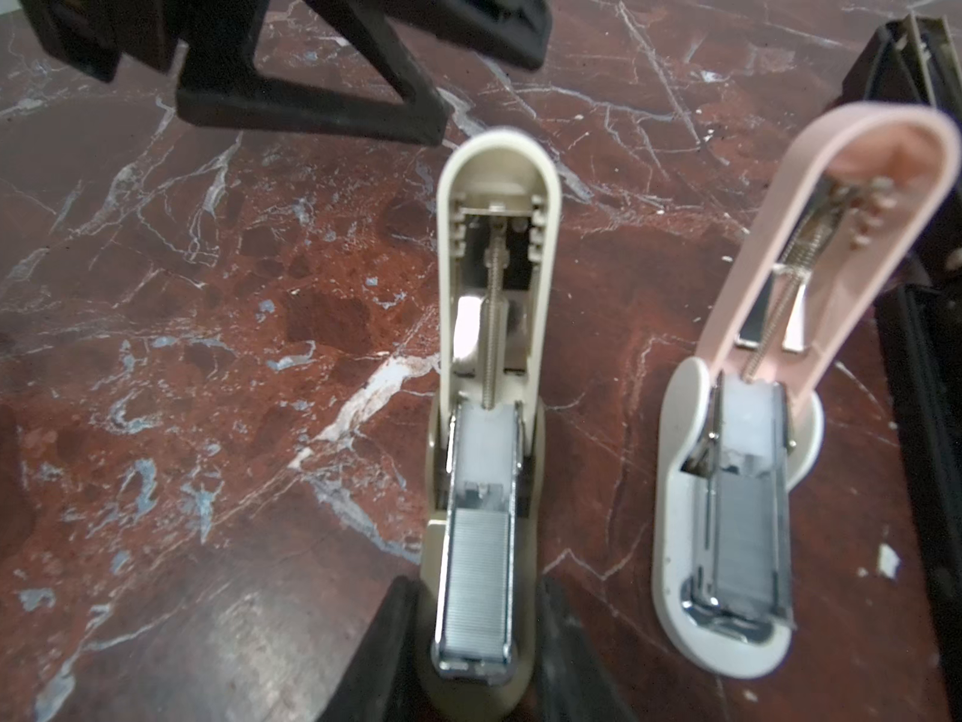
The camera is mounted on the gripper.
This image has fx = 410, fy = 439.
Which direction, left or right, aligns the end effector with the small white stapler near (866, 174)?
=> right
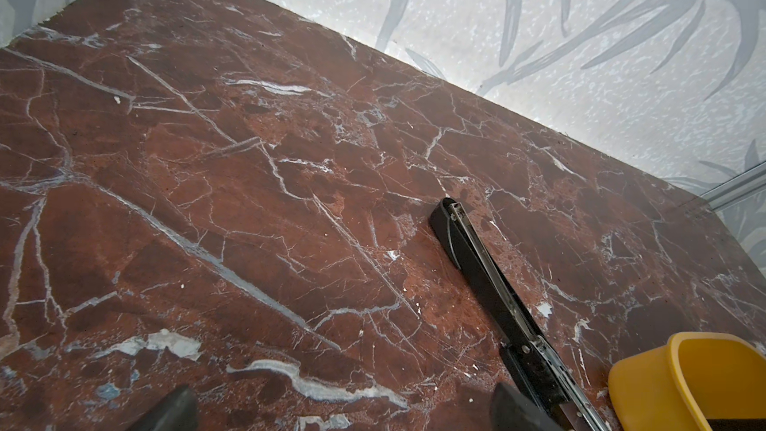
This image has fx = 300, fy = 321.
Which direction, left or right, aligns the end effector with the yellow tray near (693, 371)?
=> right
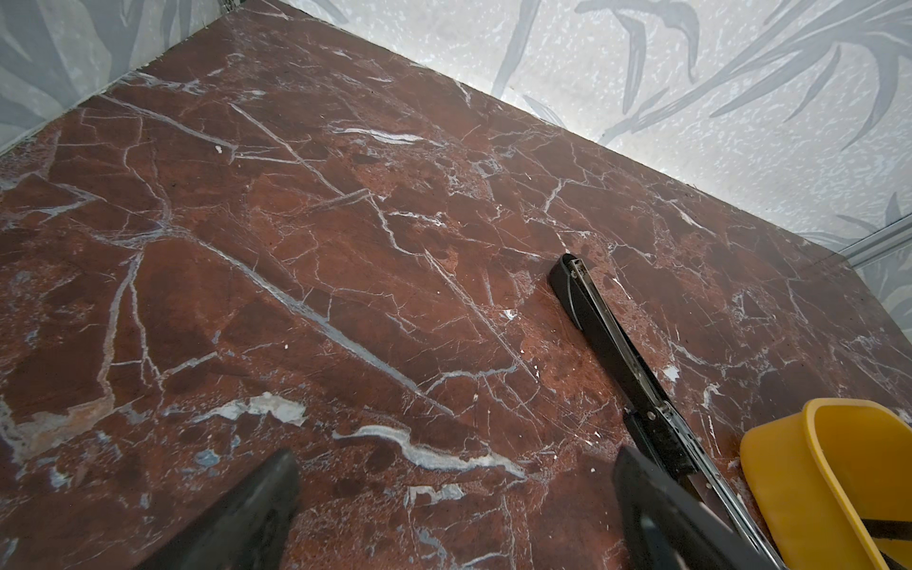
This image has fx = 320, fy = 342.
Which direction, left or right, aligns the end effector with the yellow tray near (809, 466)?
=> right
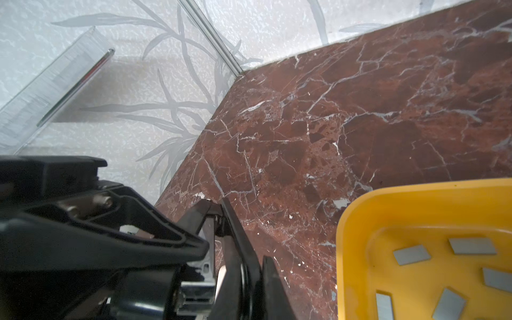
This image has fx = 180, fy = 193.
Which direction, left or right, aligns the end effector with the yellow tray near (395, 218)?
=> right
